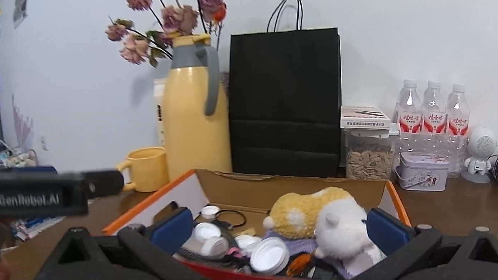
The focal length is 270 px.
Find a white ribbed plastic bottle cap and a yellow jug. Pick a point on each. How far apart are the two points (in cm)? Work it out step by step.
White ribbed plastic bottle cap: at (269, 257), depth ≈ 25.7 cm
Yellow jug: at (195, 110), depth ≈ 47.4 cm
Offset in the image plane ≈ 23.2 cm
Depth offset = 47.4 − 25.7 = 21.7 cm
Straight-line distance = √(offset in the image plane² + depth offset²) = √(23.2² + 21.7²) = 31.8 cm
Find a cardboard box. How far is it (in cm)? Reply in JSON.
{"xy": [251, 194], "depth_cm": 43.9}
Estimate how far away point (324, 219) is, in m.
0.24
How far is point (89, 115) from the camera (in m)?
0.93
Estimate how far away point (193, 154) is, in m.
0.49
